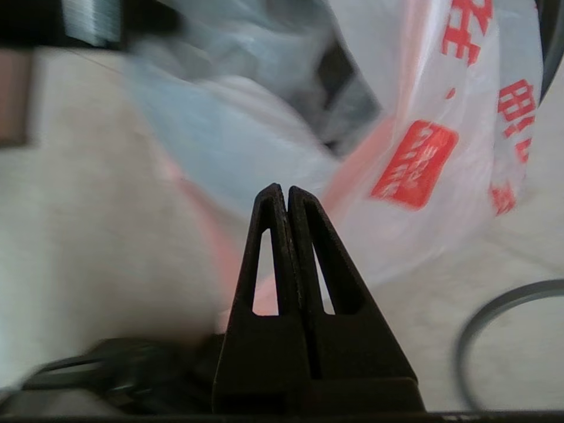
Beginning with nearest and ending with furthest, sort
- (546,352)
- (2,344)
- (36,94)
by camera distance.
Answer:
(546,352)
(36,94)
(2,344)

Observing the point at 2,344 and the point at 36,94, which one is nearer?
the point at 36,94

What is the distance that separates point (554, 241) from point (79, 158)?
70.3 centimetres

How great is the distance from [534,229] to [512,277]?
6.5 cm

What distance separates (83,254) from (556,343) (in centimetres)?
74.3

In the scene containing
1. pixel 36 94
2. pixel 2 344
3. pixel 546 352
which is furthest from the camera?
pixel 2 344

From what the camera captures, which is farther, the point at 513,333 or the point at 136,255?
the point at 136,255

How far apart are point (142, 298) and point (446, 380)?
0.51 m

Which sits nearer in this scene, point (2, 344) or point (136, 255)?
point (136, 255)

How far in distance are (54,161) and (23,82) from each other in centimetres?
13.7

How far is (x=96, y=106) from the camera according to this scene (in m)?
0.60

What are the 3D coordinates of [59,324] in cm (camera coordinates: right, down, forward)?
(-46.5, 23.6, 75.3)

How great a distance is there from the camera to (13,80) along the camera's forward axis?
1.923 feet

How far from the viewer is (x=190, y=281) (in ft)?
2.07

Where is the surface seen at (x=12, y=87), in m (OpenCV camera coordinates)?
(-0.443, -0.204, 0.589)

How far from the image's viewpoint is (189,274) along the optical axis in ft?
2.05

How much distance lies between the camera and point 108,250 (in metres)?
0.67

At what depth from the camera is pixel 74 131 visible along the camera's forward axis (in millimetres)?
625

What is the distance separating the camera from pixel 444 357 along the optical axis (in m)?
0.54

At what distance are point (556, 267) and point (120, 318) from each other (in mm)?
684

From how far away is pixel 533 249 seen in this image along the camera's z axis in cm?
46.7

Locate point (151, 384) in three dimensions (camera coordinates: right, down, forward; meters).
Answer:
(-0.155, 0.203, 0.432)

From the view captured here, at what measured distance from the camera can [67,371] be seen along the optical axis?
0.46 m
